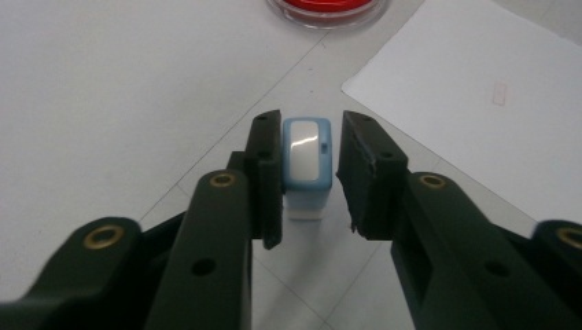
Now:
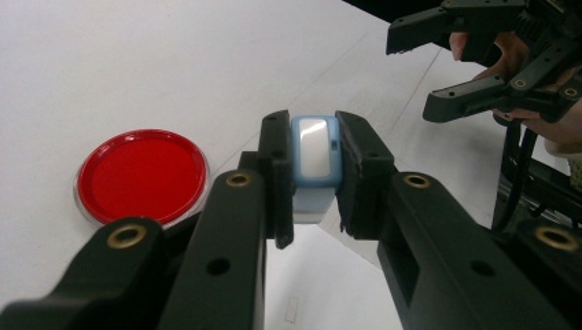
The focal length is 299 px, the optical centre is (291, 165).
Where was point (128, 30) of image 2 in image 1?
out of view
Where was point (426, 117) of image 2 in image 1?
moved
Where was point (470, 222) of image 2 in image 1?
on the gripper
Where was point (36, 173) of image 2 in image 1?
out of view
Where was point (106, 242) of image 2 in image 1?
on the gripper
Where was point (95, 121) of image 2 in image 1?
out of view
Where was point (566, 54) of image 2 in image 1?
out of view
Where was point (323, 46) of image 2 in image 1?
out of view
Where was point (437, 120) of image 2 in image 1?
moved
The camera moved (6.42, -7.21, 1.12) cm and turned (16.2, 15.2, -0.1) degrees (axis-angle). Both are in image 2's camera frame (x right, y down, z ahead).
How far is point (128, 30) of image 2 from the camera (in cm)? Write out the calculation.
Same point in image 1: out of view, so can't triangulate
Depth ≈ 29.4 cm
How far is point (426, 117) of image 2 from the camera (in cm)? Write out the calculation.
Same point in image 1: it moved, so can't triangulate
Depth ≈ 18.6 cm
